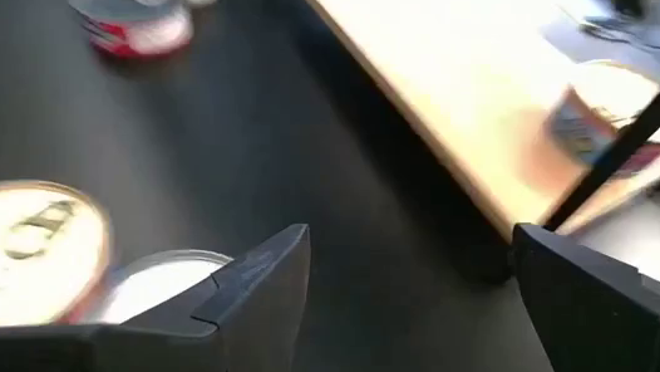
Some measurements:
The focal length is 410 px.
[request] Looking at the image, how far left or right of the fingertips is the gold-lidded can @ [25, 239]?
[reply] Compared with the fingertips, the gold-lidded can @ [25, 239] sits off to the side by 0.173 metres left.
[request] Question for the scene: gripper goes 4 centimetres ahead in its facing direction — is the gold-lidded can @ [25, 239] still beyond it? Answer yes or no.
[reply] Yes.
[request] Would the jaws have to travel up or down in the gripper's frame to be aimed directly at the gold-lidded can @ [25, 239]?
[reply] In the end effector's frame, the vertical direction toward the gold-lidded can @ [25, 239] is down.
